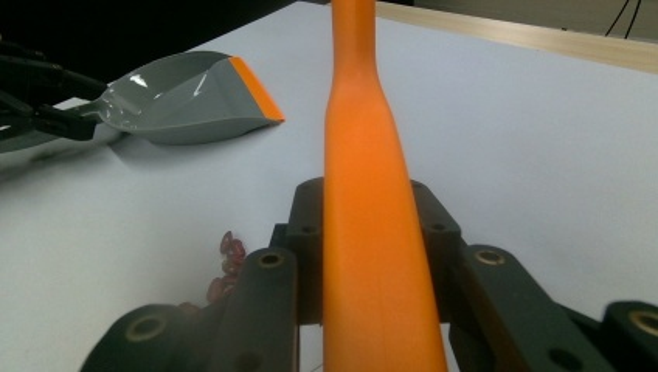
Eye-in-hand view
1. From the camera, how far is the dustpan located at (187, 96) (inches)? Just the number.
14.5
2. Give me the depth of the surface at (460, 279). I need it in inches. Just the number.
2.8
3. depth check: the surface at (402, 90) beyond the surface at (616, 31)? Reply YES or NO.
NO
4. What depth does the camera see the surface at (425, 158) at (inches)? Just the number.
9.3
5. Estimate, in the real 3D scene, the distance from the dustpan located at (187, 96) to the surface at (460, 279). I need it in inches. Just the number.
14.5
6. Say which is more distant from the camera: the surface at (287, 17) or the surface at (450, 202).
surface at (287, 17)
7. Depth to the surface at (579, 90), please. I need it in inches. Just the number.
10.3
